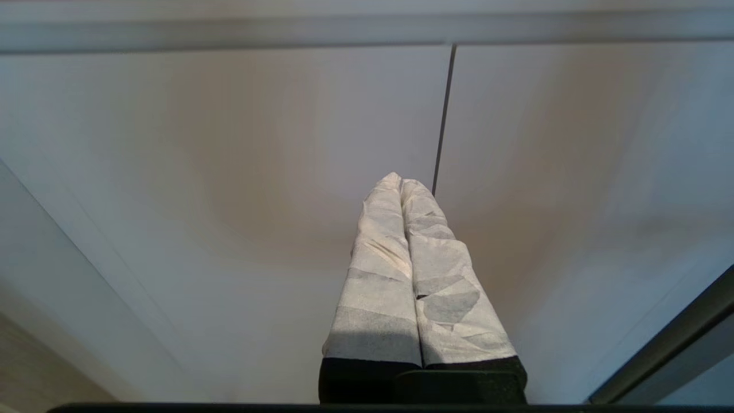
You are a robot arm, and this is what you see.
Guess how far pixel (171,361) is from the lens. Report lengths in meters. 0.657 meters
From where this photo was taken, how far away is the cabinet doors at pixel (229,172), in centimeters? 40.2 centimeters
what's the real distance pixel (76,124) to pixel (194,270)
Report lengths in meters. 0.228 meters
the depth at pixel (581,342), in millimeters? 711 millimeters
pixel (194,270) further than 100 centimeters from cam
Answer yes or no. no
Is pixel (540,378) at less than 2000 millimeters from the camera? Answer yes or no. yes
